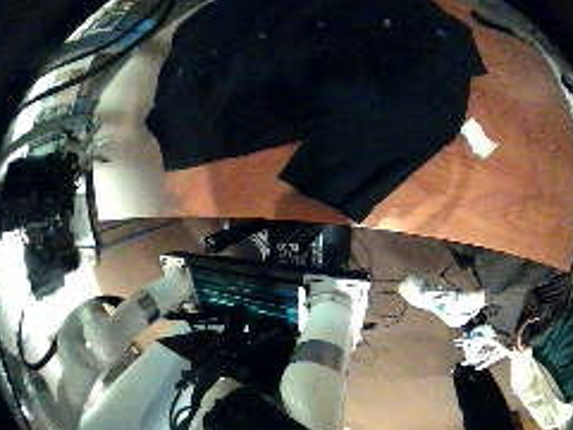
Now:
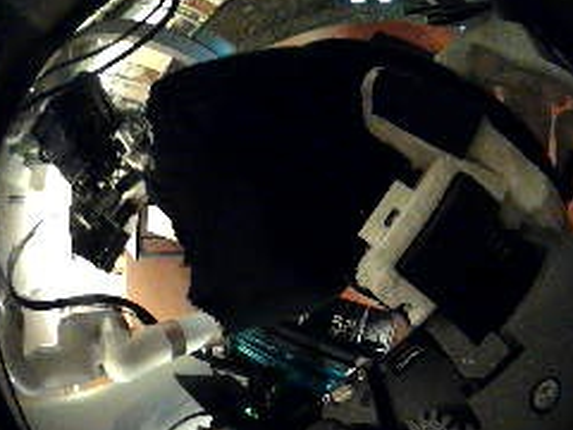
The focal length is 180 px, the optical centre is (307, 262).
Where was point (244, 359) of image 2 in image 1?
[213, 307]
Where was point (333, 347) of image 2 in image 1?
[280, 271]
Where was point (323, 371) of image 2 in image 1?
[278, 296]
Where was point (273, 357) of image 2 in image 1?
[235, 295]
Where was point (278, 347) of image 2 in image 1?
[236, 285]
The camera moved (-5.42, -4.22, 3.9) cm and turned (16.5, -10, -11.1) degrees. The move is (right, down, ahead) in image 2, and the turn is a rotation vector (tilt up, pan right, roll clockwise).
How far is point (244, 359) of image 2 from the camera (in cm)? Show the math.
Same point in image 1: (213, 307)
Lens distortion: too large to triangulate
Depth ≈ 44.2 cm
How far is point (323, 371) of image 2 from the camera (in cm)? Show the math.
Same point in image 1: (278, 296)
Lens distortion: too large to triangulate
Depth ≈ 33.6 cm
